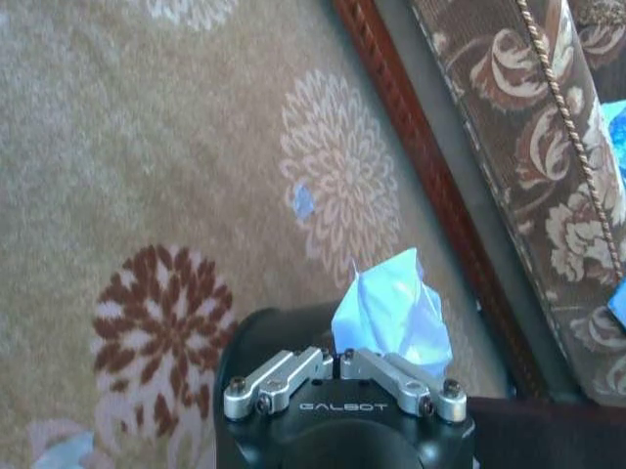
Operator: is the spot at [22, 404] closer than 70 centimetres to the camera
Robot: Yep.
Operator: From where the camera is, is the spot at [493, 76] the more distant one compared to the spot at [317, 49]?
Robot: Nope.
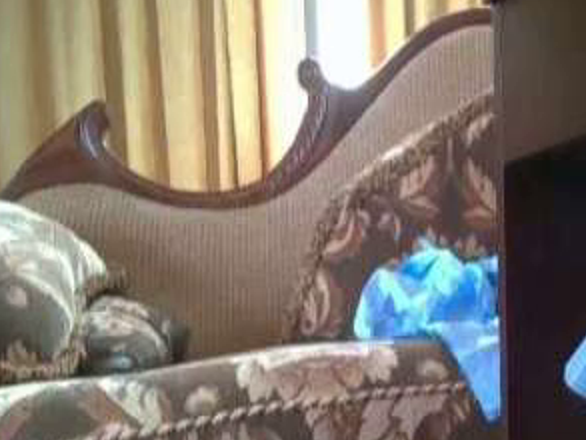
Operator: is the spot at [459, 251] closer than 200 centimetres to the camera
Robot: Yep.
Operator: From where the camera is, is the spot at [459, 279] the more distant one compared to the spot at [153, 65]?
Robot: Nope.
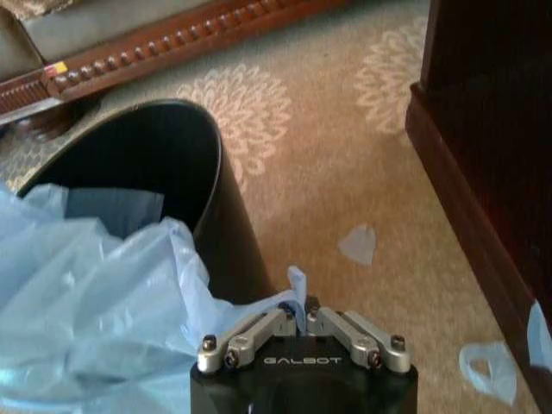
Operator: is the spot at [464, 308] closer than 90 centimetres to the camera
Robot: Yep.
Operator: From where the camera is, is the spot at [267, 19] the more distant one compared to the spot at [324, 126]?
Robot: Yep.
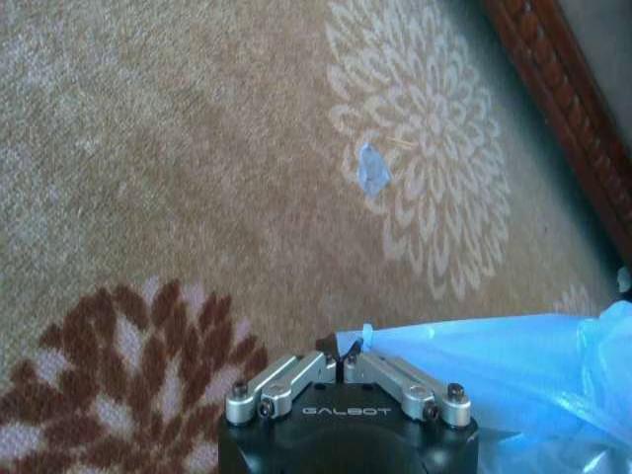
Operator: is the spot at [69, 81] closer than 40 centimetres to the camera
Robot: Yep.
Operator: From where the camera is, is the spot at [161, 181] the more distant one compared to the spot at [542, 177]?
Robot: Nope.
